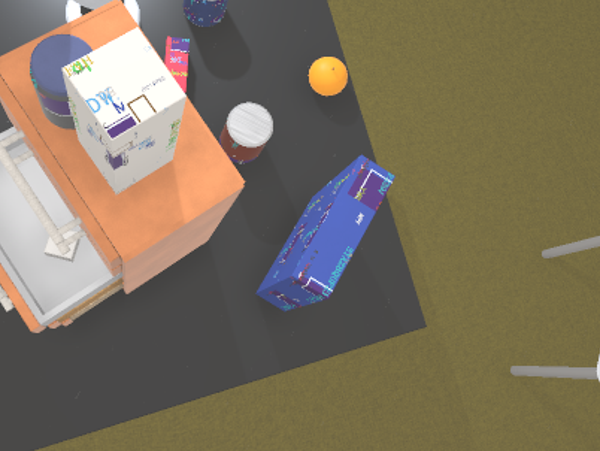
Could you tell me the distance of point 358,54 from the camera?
2288 millimetres

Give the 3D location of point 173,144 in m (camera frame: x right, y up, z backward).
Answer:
(-0.127, 0.082, -0.726)

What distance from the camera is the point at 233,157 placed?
1207mm

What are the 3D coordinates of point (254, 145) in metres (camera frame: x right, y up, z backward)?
(-0.072, 0.126, -1.133)

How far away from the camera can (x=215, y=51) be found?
1.259 metres

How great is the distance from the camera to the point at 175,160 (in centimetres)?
79.4

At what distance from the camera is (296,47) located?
1295 millimetres

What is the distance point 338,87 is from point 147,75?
694mm

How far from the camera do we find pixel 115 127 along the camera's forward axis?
0.575 m

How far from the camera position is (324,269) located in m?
0.942

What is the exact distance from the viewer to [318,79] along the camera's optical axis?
4.057 feet

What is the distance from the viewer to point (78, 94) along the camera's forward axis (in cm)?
58.1

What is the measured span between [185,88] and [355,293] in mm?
446

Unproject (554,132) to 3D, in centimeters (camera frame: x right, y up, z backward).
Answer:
(85.4, 31.3, -239.8)
